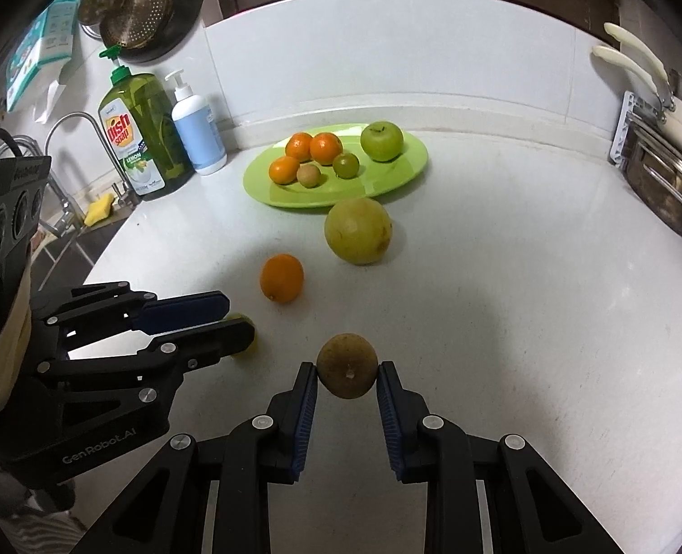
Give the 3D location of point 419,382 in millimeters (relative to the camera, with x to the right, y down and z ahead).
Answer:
(46, 61, 150)

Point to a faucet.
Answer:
[106,137]

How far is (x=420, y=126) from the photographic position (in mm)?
383

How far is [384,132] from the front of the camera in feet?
0.916

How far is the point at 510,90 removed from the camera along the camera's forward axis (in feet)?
1.017

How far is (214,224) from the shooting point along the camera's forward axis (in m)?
0.292

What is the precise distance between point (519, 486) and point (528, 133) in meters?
0.504

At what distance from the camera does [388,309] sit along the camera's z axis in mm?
186

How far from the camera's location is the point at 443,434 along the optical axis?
67 millimetres

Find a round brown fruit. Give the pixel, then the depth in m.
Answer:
(347, 365), 0.108 m

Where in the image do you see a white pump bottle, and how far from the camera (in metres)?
(196, 128), 0.332 metres

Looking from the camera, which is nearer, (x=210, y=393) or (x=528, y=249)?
(x=210, y=393)

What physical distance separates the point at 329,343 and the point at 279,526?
0.110m

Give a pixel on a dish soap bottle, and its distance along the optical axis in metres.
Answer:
[136,133], 0.292 metres

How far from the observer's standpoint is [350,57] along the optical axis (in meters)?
0.321

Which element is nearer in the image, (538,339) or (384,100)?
(538,339)

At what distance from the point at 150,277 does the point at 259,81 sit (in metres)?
0.340

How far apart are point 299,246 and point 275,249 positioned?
0.022 meters

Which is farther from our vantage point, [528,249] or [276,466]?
[528,249]

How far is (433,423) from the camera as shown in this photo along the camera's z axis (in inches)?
2.85

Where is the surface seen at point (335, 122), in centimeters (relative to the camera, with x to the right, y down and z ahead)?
(-1.0, -24.8, 39.6)
